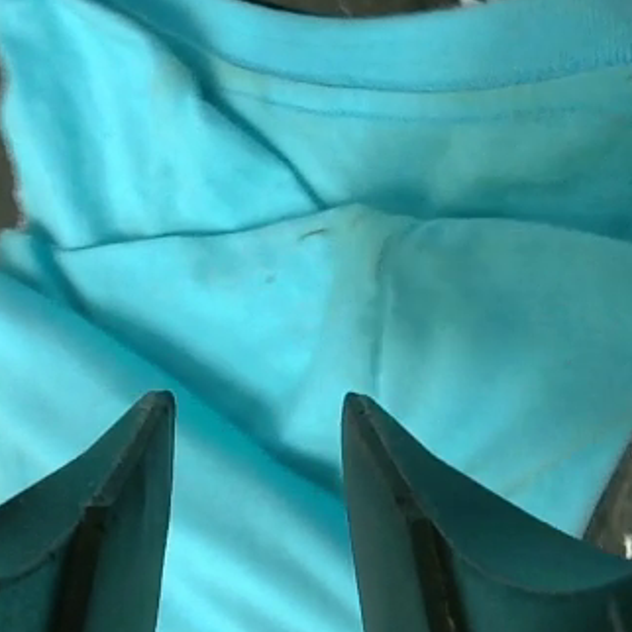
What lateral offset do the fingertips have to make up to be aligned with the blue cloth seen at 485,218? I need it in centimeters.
Right 4.8 cm.
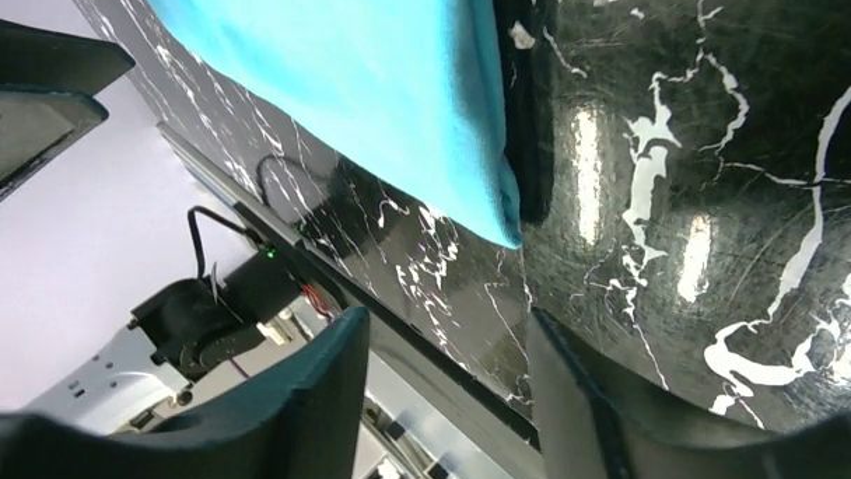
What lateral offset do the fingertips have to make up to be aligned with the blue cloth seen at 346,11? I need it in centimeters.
Left 2.7 cm.
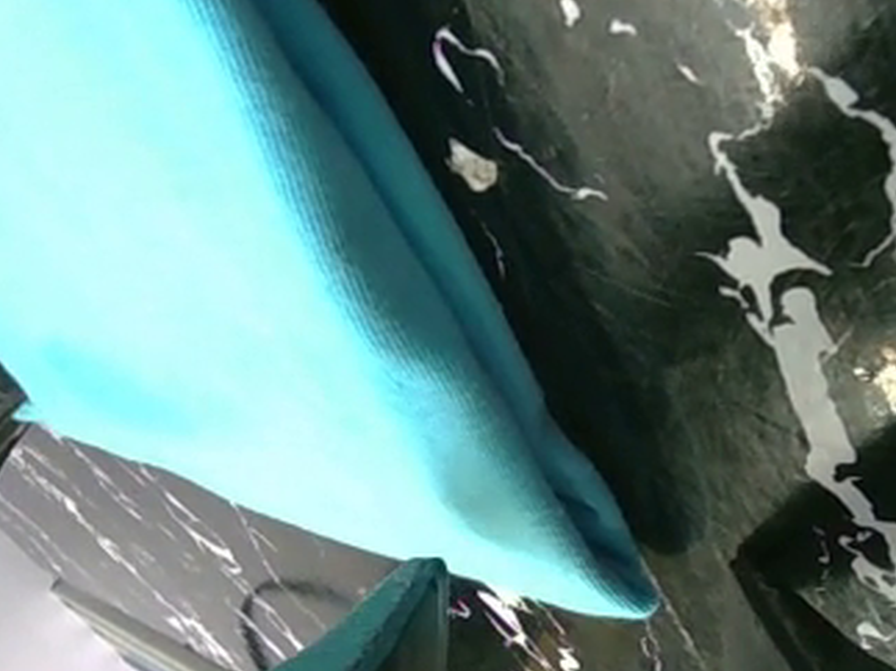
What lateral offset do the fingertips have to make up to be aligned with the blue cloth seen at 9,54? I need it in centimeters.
Left 7.3 cm.
